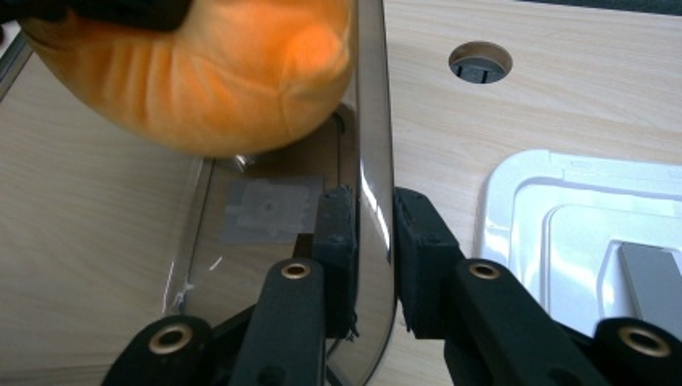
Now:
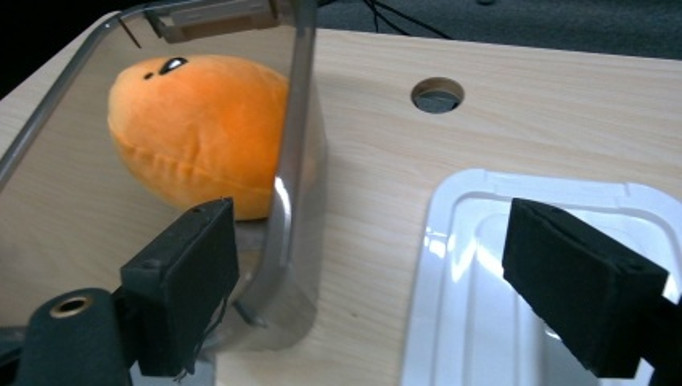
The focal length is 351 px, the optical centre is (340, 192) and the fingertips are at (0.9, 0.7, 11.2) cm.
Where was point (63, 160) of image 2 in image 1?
[36, 137]
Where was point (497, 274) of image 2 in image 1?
[576, 279]
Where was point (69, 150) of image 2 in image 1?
[44, 125]
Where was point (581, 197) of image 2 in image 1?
[665, 184]
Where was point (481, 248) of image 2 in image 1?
[552, 245]
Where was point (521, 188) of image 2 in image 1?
[593, 174]
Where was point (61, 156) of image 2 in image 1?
[34, 133]
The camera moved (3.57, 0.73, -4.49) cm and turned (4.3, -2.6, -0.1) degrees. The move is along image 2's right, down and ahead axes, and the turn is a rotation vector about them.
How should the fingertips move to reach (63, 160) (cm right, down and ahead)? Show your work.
Match in image 1: (36, 137)
Lens distortion: small
With the camera's turn undone = (36, 137) rotated by (-4.3, 2.6, 0.1) degrees = (65, 165)
Disparity in y = 165 - 160 = 5 px, too small to triangulate
Estimated depth ≈ 20.5 cm
Right of the camera ≈ -16.4 cm
Down from the camera ≈ -1.9 cm
From the fingertips = (right, down, depth) - fingertips = (-16.4, -1.9, 20.5) - (0.9, 0.7, 11.2) = (-17.3, -2.6, 9.3) cm
Between the fingers? no
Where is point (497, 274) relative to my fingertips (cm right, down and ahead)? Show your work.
Match in image 1: (576, 279)
Lens distortion: small
With the camera's turn undone = (576, 279) rotated by (-4.3, 2.6, 0.1) degrees = (605, 311)
Disparity in x = 605 - 497 = 108 px
Pixels from centre = 605 - 340 = 265 px
Depth = (focal length * move right - pixels from centre * move ahead) / disparity = (351 * 3.57 - 265 * (-4.49)) / 108 = (1253.07 - (-1189.85)) / 108 = 2442.92 / 108 = 22.6 cm
Right of the camera = (x - centre x) * depth / focal length = (497 - 340) * 22.6 / 351 = 10.1 cm
Down from the camera = (y - centre y) * depth / focal length = (274 - 192) * 22.6 / 351 = 5.3 cm
From the fingertips = (right, down, depth) - fingertips = (10.1, 5.3, 22.6) - (0.9, 0.7, 11.2) = (9.2, 4.6, 11.4) cm
Between the fingers? no
